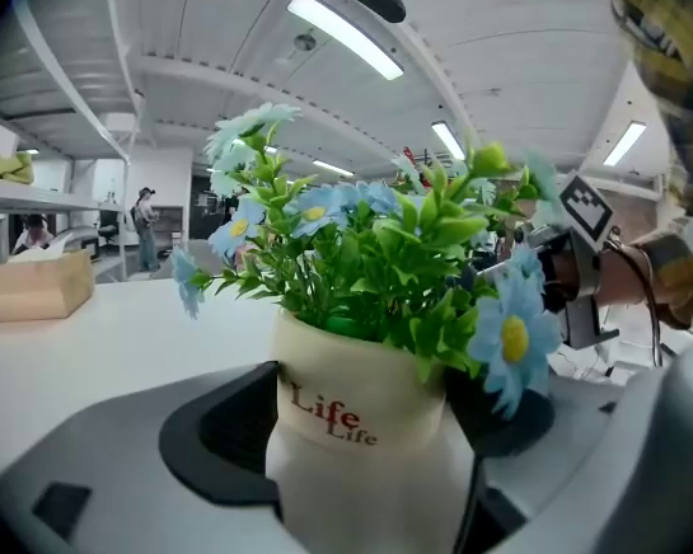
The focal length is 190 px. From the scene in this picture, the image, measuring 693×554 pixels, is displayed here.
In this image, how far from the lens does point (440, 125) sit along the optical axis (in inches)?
78.83

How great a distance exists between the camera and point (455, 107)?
5.628 ft

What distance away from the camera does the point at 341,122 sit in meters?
2.872

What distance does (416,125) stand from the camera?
2628 millimetres

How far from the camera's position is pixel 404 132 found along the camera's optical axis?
2.961 meters

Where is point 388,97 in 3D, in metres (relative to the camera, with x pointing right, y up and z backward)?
(0.538, 2.560, -2.056)

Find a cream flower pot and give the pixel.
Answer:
(359, 405)

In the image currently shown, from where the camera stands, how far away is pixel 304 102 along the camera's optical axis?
7.709ft

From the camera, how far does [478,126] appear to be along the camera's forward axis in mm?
2149

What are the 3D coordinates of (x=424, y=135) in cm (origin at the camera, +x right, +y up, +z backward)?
(140.7, 267.0, -290.2)

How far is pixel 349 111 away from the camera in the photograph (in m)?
2.547
